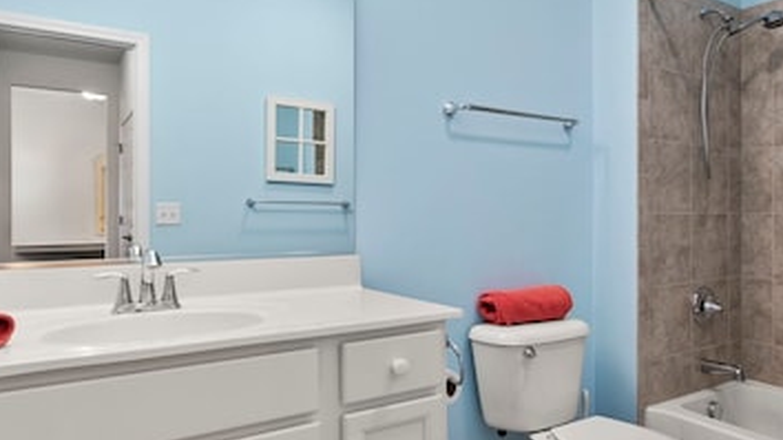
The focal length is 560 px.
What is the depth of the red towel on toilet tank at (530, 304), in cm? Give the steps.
Edge pixels: (476, 310), (573, 300)
True size: about 33.8 cm
Size in pixels = sqrt((573 - 476)^2 + (310 - 300)^2) = 98 px
Distance from the camera = focal length * true size / size in pixels = 560 * 33.8 / 98 = 193.1 cm
